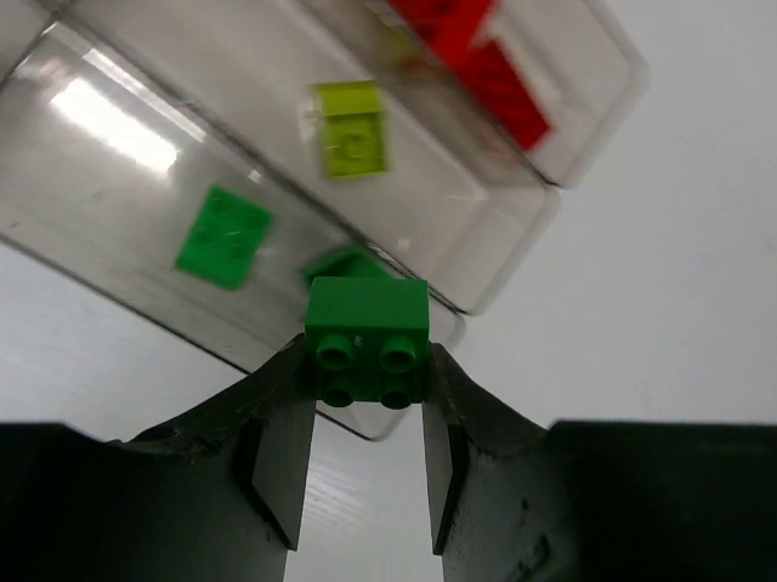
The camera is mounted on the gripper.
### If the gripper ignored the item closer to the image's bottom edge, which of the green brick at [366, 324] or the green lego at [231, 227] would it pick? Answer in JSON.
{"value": "the green lego"}

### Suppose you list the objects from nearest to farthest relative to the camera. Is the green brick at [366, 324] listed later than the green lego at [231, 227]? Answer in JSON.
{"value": "no"}

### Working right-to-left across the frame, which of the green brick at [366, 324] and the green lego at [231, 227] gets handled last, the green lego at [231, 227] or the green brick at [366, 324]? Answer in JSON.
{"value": "the green lego"}

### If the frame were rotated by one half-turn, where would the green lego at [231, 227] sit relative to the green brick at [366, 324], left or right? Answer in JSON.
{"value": "right"}

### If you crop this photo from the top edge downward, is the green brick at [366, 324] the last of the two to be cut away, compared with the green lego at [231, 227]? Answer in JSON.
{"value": "yes"}

